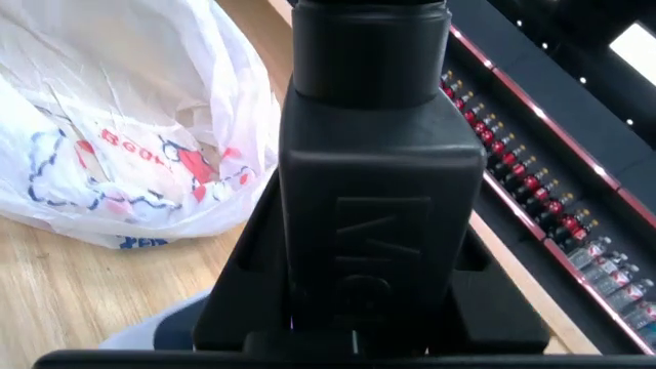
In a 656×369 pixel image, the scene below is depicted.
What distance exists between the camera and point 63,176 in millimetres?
174

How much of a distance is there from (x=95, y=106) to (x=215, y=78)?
0.119m

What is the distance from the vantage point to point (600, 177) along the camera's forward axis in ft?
5.146

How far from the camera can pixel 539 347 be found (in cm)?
6.3

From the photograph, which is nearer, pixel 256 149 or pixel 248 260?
pixel 248 260

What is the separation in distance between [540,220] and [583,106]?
65.8cm

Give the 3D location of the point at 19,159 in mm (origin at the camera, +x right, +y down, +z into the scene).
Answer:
(-155, -14, 169)

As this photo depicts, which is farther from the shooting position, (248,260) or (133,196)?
(133,196)

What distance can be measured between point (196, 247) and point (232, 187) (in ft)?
0.201

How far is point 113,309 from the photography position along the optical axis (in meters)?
0.178

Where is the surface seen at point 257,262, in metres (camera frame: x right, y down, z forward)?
(-0.017, 0.019, 0.082)

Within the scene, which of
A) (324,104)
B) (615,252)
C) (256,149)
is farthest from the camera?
(615,252)

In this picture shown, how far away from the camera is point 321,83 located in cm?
6.2

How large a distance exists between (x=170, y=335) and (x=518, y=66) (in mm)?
2175

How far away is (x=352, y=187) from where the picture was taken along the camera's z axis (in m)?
0.056

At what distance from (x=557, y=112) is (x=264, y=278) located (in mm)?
2117

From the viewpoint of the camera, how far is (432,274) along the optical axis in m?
0.066

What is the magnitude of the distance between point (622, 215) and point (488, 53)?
3.493ft

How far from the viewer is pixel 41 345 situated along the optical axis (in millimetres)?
145

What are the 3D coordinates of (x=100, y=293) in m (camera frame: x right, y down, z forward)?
(-0.120, 0.058, 0.178)

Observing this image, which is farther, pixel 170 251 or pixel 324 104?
pixel 170 251

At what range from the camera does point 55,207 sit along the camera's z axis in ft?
0.540

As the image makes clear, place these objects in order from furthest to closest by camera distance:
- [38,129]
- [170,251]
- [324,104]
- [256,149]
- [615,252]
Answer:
1. [615,252]
2. [256,149]
3. [170,251]
4. [38,129]
5. [324,104]
